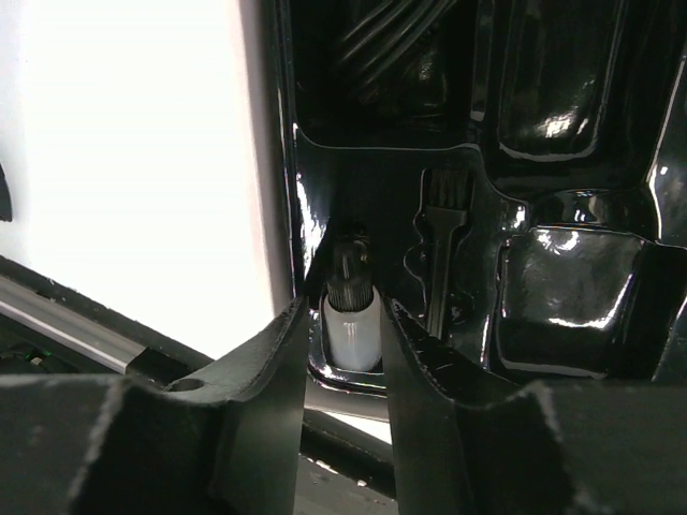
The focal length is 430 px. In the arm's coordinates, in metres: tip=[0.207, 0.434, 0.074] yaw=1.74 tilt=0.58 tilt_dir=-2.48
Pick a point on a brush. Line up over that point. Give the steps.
Brush: at (442, 247)
Spot straight below the gripper: (349, 301)
Gap right in the image ~ 0.030 m
Gap up in the image ~ 0.021 m
Image right, in the arm's axes = (cos(yaw), sin(yaw)) = (cos(1.74), sin(1.74)) = (-0.168, 0.986)
Image up, in the arm's axes = (-sin(yaw), cos(yaw)) = (-0.986, -0.168)
Move = gap right * image right + gap up * image up = 0.030 * (-0.168, 0.986) + 0.021 * (-0.986, -0.168) = (-0.026, 0.026) m
Target = tip + move = (0.207, 0.434) + (-0.026, 0.026) = (0.181, 0.460) m
Length of the move = sqrt((-0.026)**2 + 0.026**2) = 0.037 m
Lined up before the move (within 0.02 m)? 0.037 >= 0.02, so no
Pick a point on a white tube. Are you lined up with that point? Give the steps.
White tube: at (353, 341)
Spot straight below the gripper: (349, 301)
Gap right in the image ~ 0.001 m
Gap up in the image ~ -0.018 m
Image right, in the arm's axes = (cos(yaw), sin(yaw)) = (cos(1.74), sin(1.74)) = (-0.168, 0.986)
Image up, in the arm's axes = (-sin(yaw), cos(yaw)) = (-0.986, -0.168)
Move = gap right * image right + gap up * image up = 0.001 * (-0.168, 0.986) + (-0.018) * (-0.986, -0.168) = (0.018, 0.004) m
Target = tip + move = (0.207, 0.434) + (0.018, 0.004) = (0.225, 0.438) m
Length of the move = sqrt(0.018**2 + 0.004**2) = 0.018 m
Lined up (within 0.02 m)? 0.018 < 0.02, so yes
